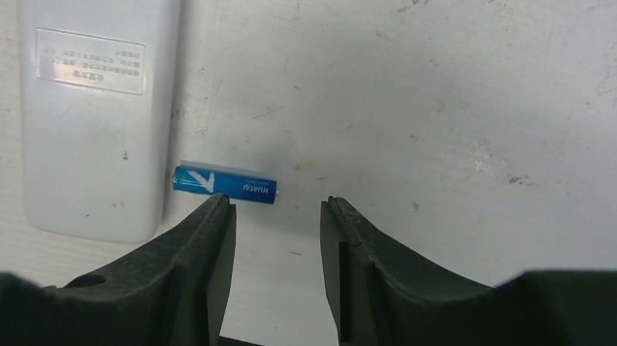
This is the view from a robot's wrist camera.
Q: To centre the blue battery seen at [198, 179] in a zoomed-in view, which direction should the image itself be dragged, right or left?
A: right
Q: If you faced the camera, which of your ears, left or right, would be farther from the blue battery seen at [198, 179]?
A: left
